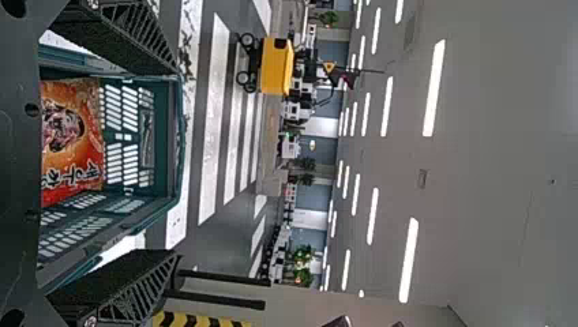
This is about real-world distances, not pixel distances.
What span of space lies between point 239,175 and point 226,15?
96.42 inches

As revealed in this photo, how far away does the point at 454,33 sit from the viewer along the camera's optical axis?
3.594 metres

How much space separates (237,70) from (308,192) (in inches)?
431.77

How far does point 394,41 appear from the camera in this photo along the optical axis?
623.8 cm

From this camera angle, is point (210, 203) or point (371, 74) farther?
point (371, 74)

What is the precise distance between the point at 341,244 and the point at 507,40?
27.599ft

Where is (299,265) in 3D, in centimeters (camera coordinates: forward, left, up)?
(1041.9, -35.4, -363.3)

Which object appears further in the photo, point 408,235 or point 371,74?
point 371,74

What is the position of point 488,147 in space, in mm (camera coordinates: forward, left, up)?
(2628, -1787, 129)

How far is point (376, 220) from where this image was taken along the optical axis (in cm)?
613.0

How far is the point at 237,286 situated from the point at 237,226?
228.7cm

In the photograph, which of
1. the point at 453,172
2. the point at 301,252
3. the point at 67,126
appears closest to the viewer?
the point at 67,126

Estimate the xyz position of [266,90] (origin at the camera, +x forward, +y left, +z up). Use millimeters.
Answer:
(4222, 323, 1024)

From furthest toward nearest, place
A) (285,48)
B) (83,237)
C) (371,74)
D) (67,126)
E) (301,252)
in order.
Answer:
1. (301,252)
2. (371,74)
3. (285,48)
4. (67,126)
5. (83,237)

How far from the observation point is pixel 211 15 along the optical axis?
9.631 feet

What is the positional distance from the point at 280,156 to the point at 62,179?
9257mm

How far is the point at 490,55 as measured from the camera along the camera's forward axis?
109.43 inches

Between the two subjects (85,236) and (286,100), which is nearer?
(85,236)

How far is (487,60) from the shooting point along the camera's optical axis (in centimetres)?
281.8

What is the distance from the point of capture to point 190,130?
2716mm

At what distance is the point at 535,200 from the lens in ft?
6.656

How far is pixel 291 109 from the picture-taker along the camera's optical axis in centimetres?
921.9

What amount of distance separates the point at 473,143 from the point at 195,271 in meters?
2.946
